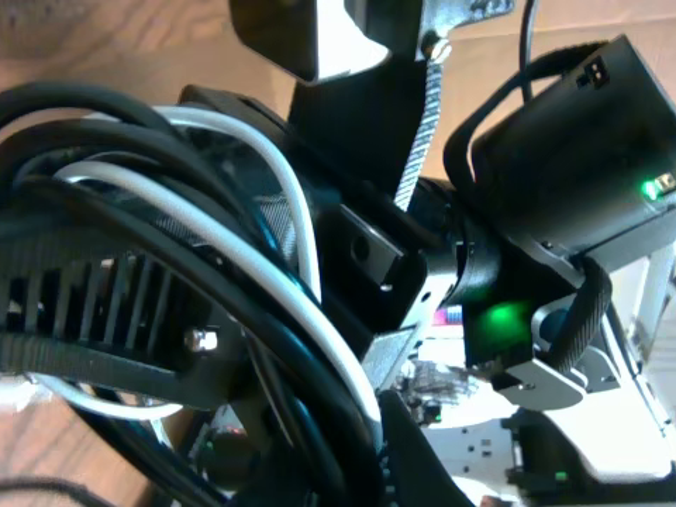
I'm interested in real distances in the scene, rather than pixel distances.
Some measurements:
distance from the point at (618, 234) to the point at (507, 455) is roughly 31.9 centimetres
The distance between the lens and the point at (526, 437) is 39.5 centimetres.
From the viewpoint of this photo, the point at (618, 234) is 14.1 centimetres away.
Given the point at (507, 455) and the point at (259, 85), the farther one from the lens is the point at (259, 85).
Measured from the camera, the point at (651, 304) is 347.5 centimetres away.
The point at (95, 454) lies at a distance from the point at (259, 85) of about 61.6 centimetres.
Measured in 3D, the distance from the point at (526, 437) to the point at (651, 304) is 384.7 centimetres.
